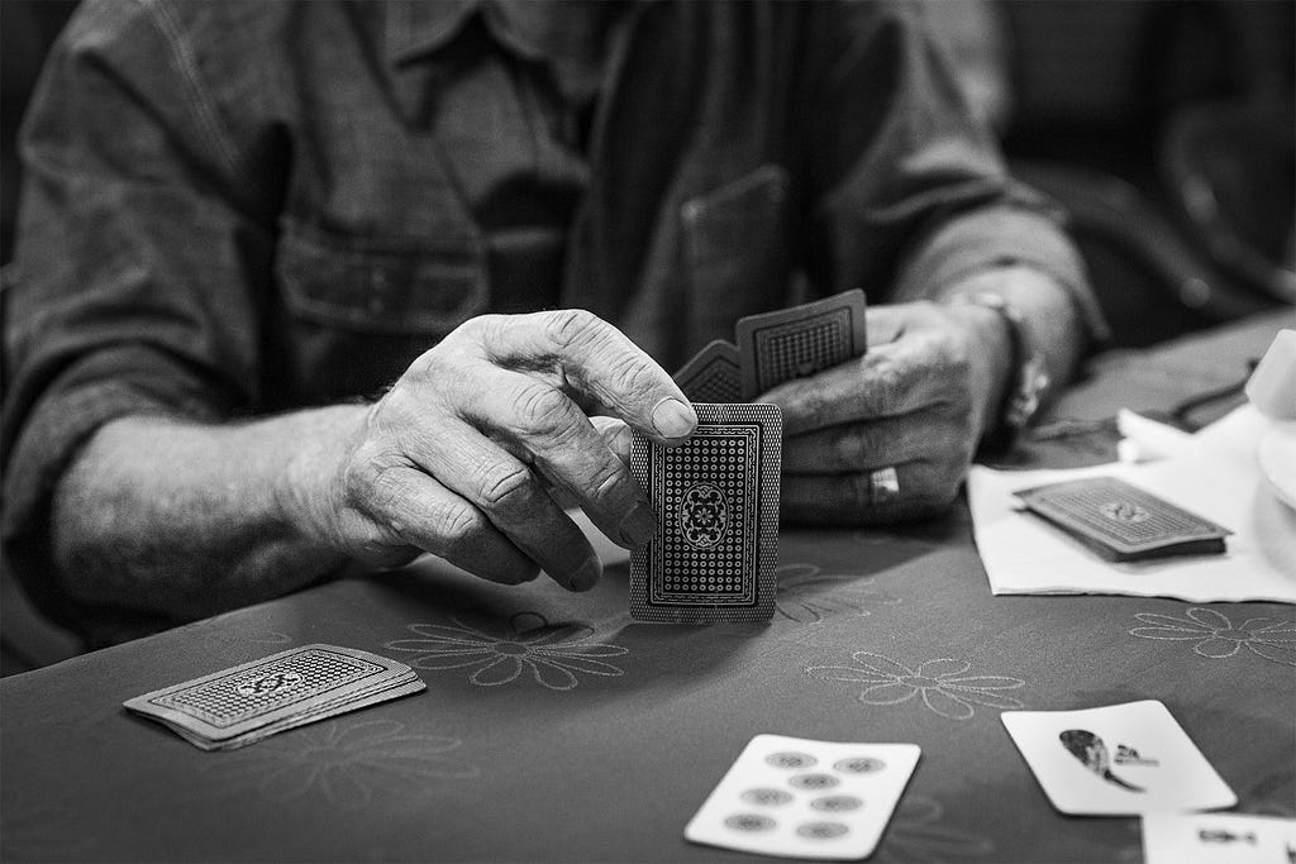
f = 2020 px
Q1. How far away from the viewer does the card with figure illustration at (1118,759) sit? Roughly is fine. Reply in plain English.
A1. About 70cm from the camera.

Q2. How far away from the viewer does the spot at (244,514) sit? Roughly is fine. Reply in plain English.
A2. About 96cm from the camera.

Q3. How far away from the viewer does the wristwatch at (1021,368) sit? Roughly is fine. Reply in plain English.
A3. About 106cm from the camera.

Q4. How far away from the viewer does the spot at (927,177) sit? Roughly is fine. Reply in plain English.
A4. About 130cm from the camera.

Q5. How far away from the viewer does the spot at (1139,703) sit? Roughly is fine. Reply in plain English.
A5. About 74cm from the camera.

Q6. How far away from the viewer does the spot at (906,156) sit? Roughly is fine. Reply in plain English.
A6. About 131cm from the camera.

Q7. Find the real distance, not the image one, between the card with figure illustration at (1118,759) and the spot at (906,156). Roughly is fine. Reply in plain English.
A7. It's about 68cm.

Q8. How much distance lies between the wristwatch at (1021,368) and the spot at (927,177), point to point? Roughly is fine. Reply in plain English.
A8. Estimated: 27cm.

